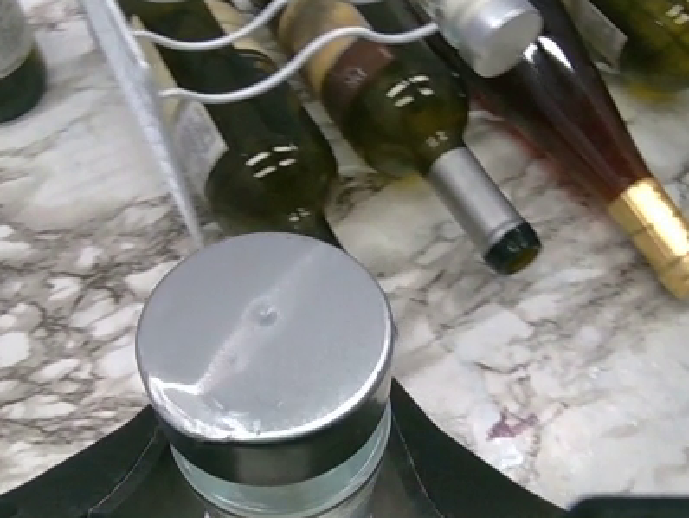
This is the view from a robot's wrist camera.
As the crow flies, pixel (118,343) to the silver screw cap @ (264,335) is 12.2 inches.
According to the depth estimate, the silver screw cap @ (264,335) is 3.3 inches from the camera.
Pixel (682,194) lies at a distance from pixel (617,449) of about 6.9 inches.
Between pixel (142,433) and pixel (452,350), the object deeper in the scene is pixel (452,350).
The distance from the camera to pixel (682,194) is 16.7 inches.
